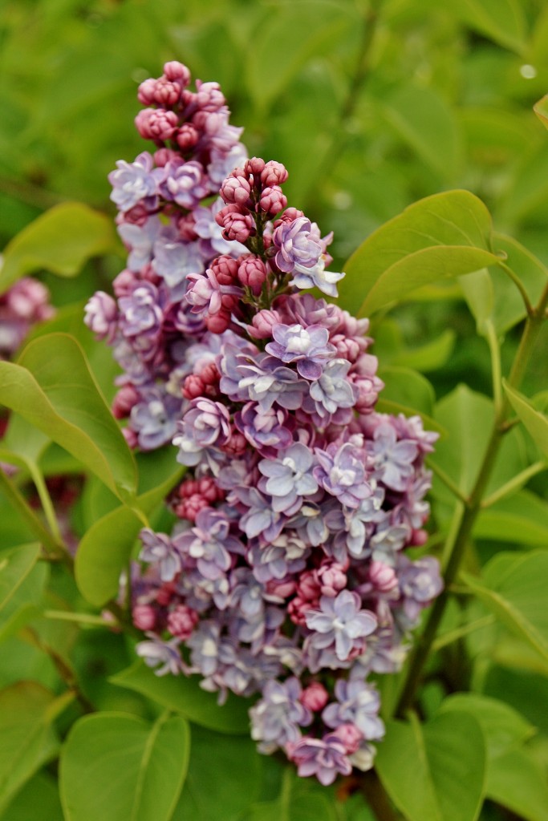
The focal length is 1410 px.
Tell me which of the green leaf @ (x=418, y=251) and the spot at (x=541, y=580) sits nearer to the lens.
the green leaf @ (x=418, y=251)
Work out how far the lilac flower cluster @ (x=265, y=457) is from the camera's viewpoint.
39.3 cm
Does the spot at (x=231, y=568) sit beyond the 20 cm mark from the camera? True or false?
true
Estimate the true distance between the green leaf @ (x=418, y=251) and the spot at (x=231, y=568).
10.9 cm
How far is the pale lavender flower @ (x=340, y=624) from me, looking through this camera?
40.7 cm
